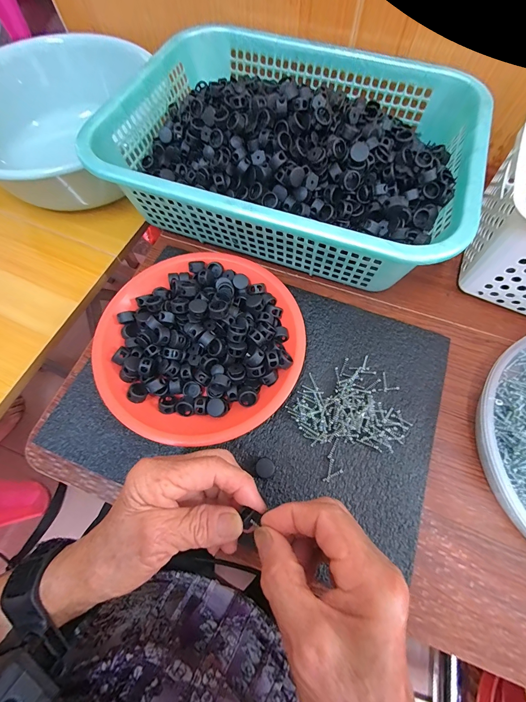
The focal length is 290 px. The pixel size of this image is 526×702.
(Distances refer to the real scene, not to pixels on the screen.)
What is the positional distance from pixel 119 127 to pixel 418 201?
1.094 feet

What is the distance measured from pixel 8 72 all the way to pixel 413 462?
2.387 ft

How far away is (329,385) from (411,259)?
0.13m

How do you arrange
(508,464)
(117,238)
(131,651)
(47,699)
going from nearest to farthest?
(47,699) < (131,651) < (508,464) < (117,238)

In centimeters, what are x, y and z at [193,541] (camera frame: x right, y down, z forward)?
(-4.3, 11.8, 18.2)

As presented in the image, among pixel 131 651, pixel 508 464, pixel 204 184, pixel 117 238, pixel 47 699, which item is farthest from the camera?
pixel 117 238

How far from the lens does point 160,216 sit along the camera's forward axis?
0.34 metres

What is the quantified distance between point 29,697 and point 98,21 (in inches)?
30.29

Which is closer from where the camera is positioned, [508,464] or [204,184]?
[508,464]

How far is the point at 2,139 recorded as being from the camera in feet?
1.44

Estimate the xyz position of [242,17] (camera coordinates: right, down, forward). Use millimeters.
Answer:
(-27, -440, 387)

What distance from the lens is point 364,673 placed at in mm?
125

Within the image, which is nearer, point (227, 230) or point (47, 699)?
point (47, 699)

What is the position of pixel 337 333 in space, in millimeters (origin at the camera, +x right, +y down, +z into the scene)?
(79, -18, 310)

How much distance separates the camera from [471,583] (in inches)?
9.37

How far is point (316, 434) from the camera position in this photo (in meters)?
0.27

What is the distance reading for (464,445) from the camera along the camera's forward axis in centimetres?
27.6

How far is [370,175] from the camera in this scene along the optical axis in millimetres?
289

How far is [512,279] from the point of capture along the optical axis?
289 millimetres

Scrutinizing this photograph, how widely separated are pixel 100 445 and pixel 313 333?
0.759 ft

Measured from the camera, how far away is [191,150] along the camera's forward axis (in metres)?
0.33

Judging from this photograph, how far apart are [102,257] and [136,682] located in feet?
1.50
